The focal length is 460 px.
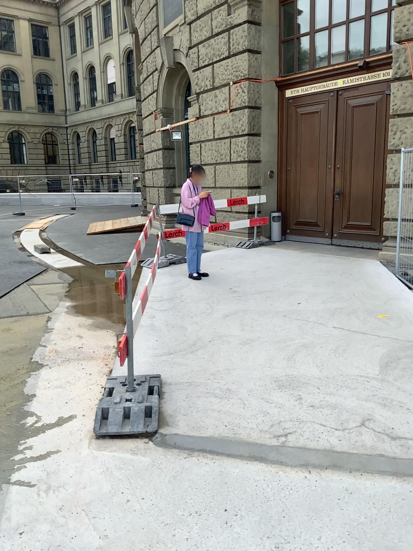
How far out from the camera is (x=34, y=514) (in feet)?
7.17

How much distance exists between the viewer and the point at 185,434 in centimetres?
284

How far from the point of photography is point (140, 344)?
169 inches

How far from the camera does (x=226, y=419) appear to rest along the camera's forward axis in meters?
3.00

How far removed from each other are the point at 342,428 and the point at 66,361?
246 centimetres

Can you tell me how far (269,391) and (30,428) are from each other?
5.42 ft

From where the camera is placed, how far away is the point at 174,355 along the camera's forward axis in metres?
4.05

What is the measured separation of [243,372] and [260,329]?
0.97 meters

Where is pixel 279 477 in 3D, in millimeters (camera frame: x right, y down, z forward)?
(390, 1099, 2469)

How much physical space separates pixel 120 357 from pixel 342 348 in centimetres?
205

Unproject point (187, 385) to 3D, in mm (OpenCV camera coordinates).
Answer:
(-154, 848, 3488)

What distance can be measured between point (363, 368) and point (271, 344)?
0.86 m

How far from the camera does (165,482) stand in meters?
2.43

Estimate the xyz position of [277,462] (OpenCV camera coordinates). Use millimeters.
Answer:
(397, 1070, 2594)

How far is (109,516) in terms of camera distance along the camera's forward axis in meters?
2.16

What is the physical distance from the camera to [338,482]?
2.44 meters

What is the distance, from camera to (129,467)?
255 cm
